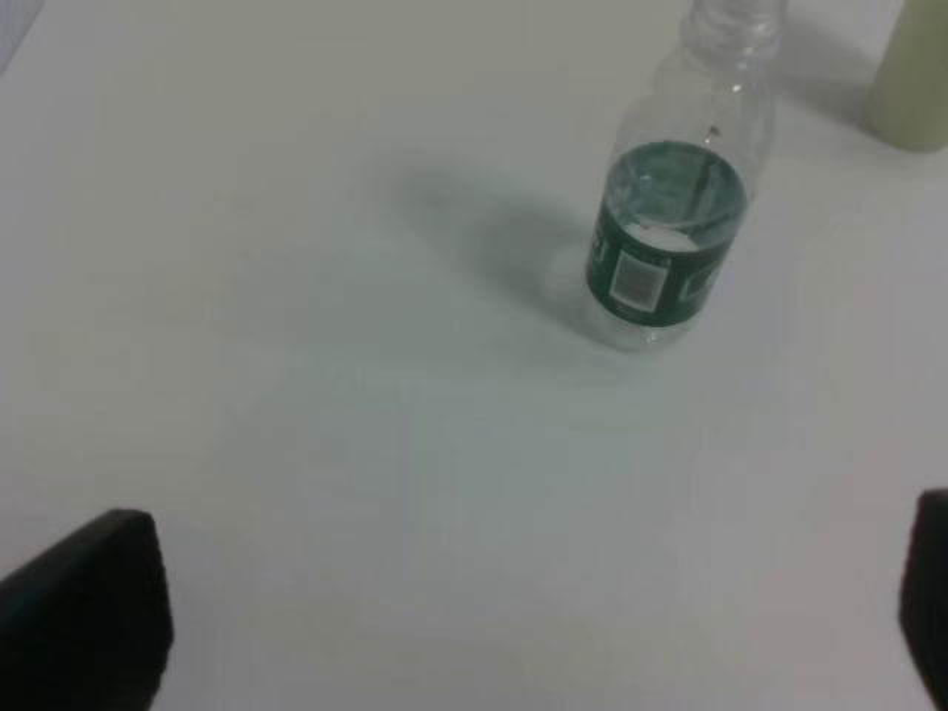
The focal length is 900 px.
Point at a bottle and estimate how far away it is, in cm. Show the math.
Position in the image: (692, 147)
Edge pixels: (617, 146), (755, 192)
Size in the image = √((755 − 617)² + (192 − 146)²) = 145 px
Physical size ≈ 5.6 cm
Distance = focal length × physical size ÷ size in the image = 900 × 5.6 ÷ 145 = 34.8 cm
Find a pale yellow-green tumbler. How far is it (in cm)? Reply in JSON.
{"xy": [910, 92], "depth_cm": 47.6}
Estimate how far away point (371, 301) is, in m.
0.424
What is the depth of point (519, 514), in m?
0.357
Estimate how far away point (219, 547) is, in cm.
34.3
